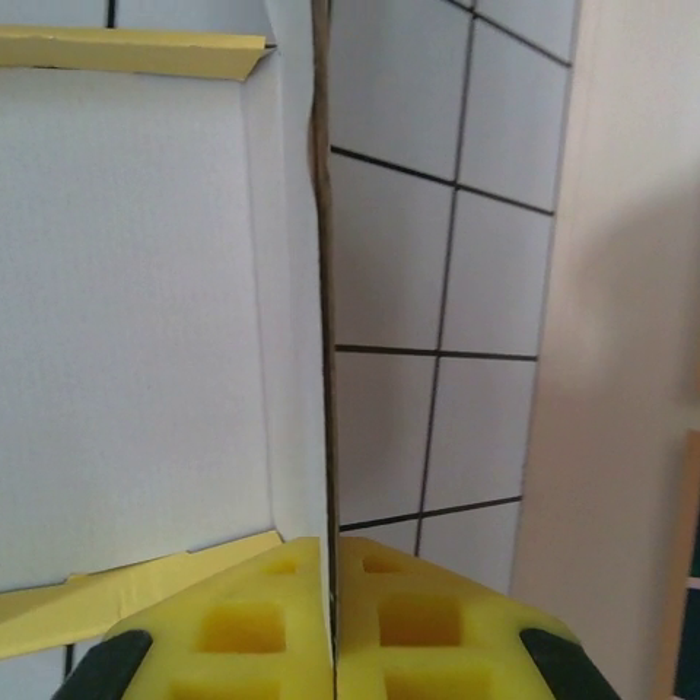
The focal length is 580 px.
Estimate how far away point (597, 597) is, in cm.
36.0
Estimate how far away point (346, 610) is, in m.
0.067
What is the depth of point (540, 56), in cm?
37.1
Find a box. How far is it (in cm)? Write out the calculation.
Pixel: (92, 346)
Edges: (84, 29), (96, 570)
Apparent size = √((96 - 84)² + (570 - 29)²) = 541 px
Real size ≈ 20.6 cm
Depth = focal length × real size / apparent size = 580 × 20.6 / 541 = 22.1 cm
